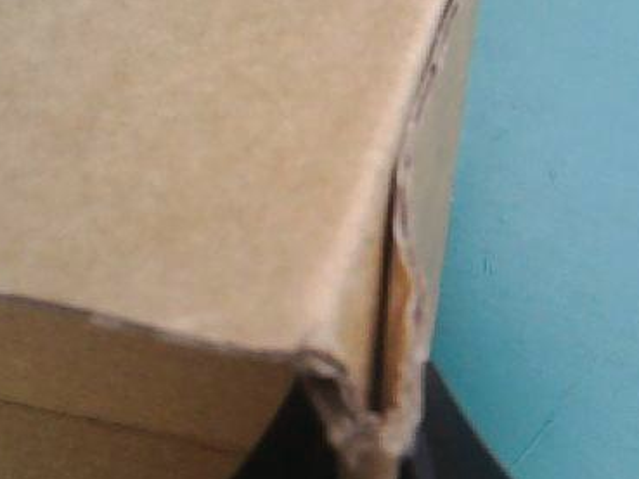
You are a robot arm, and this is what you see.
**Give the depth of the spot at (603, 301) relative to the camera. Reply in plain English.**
From the lens, the spot at (603, 301) is about 27.0 cm away.

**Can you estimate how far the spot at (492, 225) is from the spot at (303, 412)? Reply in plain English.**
A string stretched from the spot at (303, 412) to the spot at (492, 225) would measure 18.7 cm.

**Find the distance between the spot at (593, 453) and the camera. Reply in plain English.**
The camera is separated from the spot at (593, 453) by 26.2 cm.

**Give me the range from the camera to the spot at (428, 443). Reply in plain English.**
The spot at (428, 443) is at a depth of 9.5 cm.

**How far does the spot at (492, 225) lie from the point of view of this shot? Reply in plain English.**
The distance between the lens and the spot at (492, 225) is 27.8 cm.

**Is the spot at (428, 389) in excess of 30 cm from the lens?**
no

